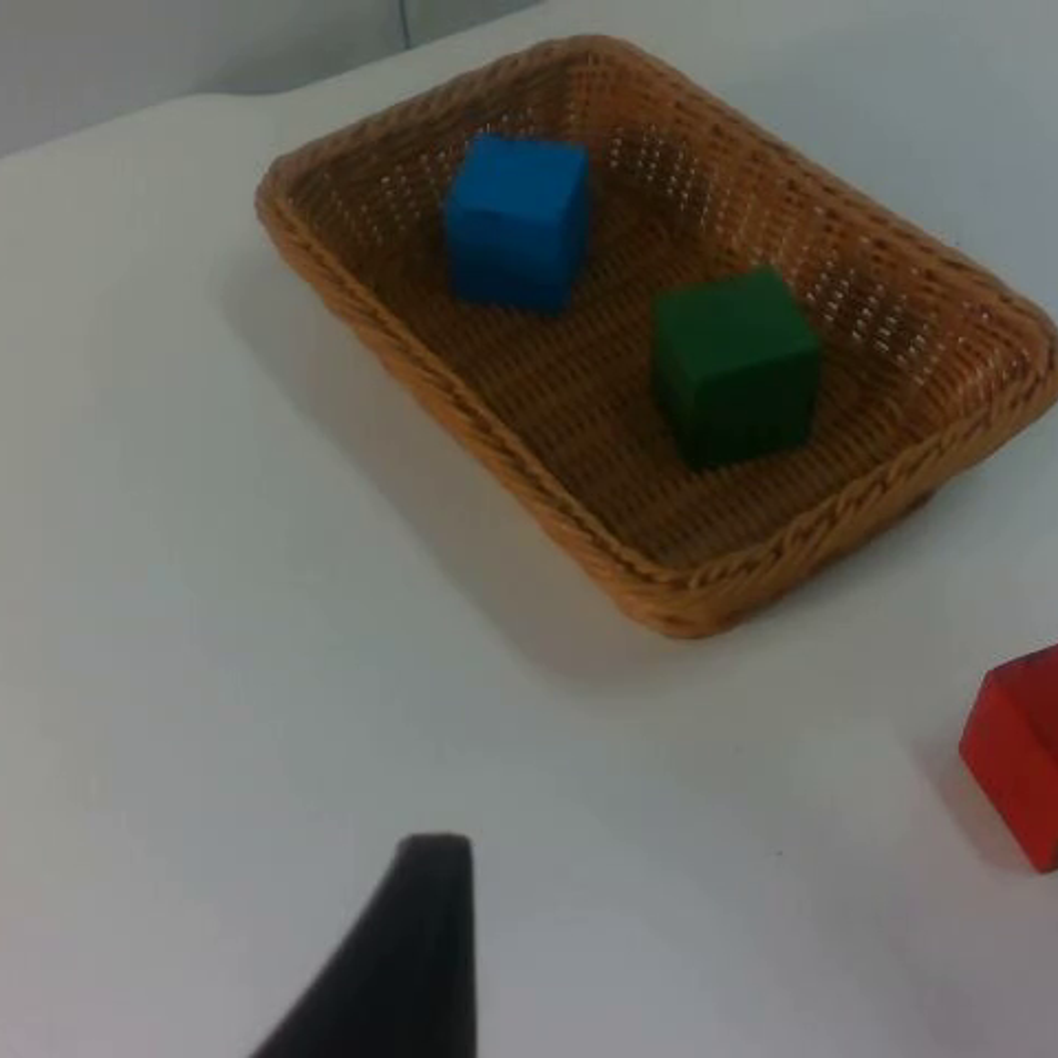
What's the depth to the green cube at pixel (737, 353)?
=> 48.5 centimeters
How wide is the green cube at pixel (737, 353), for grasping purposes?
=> 6.5 centimeters
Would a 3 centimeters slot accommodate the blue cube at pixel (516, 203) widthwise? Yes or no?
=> no
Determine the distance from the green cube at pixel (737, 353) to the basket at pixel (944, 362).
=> 8.6 centimeters
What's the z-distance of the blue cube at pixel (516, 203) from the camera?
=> 54.6 centimeters
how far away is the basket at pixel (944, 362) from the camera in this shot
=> 51.2 centimeters
